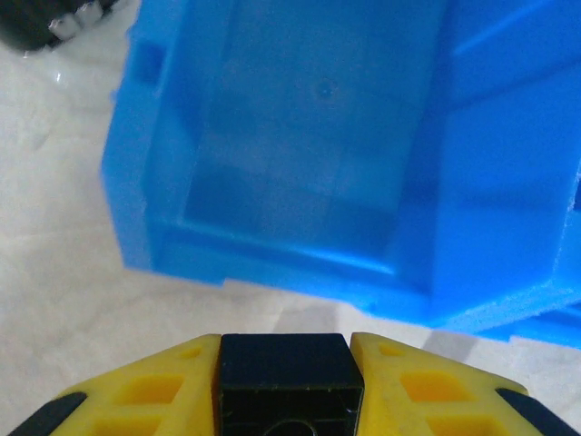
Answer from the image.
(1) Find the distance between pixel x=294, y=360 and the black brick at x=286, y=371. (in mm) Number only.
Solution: 4
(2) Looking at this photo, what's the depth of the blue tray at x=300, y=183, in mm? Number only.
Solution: 211
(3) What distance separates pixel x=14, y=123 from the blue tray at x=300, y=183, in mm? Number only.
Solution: 154
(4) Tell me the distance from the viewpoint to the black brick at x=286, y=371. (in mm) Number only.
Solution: 77
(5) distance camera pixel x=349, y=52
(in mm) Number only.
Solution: 213
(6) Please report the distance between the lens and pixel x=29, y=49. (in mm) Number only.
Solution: 160
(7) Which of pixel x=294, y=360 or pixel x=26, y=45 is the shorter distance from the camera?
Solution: pixel x=294, y=360
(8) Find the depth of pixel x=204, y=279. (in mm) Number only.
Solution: 153
